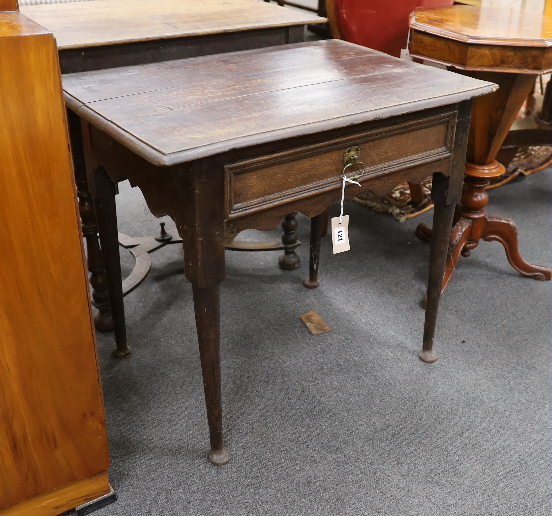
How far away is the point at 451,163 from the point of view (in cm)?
135

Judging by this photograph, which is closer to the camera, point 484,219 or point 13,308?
point 13,308

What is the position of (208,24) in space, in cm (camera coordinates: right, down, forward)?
(-18, -64, 159)

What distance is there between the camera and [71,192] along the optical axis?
980 mm

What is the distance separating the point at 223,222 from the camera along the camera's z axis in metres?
1.05

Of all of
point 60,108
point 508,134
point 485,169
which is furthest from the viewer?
point 508,134

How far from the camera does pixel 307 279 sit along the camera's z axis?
2.02m

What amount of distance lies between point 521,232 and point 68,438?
1.92 m

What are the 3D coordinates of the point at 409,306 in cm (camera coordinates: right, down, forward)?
(43, 16, 190)

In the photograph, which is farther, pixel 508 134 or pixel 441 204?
pixel 508 134

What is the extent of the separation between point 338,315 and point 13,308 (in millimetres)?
1080

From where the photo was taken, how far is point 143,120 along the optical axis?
105 centimetres

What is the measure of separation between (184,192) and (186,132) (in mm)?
102

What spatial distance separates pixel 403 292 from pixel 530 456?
72cm

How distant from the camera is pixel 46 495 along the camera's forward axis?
3.89ft

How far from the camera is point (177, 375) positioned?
1.60 m

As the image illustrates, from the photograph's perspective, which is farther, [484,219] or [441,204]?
[484,219]

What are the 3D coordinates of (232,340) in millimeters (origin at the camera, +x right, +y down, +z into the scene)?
(-131, 245, 1736)

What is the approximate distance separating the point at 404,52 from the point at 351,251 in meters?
0.73

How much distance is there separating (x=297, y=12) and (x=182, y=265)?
93 cm

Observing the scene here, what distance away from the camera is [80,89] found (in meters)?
1.21

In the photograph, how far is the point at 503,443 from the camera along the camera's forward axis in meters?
1.40

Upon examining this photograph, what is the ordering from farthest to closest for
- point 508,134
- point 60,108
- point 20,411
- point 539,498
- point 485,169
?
1. point 508,134
2. point 485,169
3. point 539,498
4. point 20,411
5. point 60,108
